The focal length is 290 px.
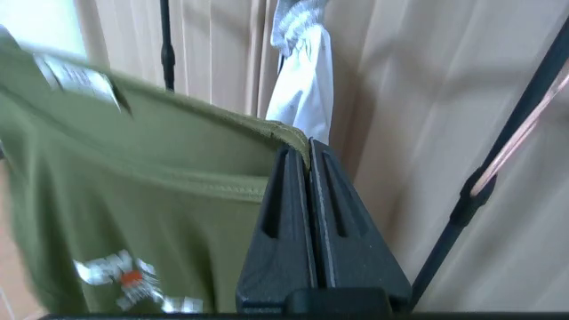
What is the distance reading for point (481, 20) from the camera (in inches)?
20.20

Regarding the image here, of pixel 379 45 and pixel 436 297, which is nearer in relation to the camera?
pixel 379 45

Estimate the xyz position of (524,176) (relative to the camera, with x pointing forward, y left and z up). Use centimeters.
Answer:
(58.7, -48.7, -2.8)

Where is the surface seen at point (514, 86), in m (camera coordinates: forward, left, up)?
(0.530, -0.422, 0.140)

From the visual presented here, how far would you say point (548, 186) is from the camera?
57.2 centimetres

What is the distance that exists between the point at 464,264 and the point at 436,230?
11.8 cm

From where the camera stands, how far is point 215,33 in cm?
77.1

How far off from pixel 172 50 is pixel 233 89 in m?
0.258

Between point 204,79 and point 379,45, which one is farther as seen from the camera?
point 204,79

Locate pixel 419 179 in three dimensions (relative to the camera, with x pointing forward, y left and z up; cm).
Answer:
(71.8, -33.2, -4.1)

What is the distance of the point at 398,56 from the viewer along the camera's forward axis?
1.994 feet

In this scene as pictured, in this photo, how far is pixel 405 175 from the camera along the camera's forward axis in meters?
0.730

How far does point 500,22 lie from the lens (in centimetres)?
50.3

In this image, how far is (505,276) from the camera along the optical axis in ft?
2.315

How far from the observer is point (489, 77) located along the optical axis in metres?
0.547

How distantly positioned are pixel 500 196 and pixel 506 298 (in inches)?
11.92

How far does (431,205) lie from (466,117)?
23.7 cm

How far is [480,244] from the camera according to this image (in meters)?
0.701

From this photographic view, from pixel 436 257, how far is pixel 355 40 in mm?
462

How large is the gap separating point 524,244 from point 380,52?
0.535m

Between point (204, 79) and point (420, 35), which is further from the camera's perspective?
point (204, 79)
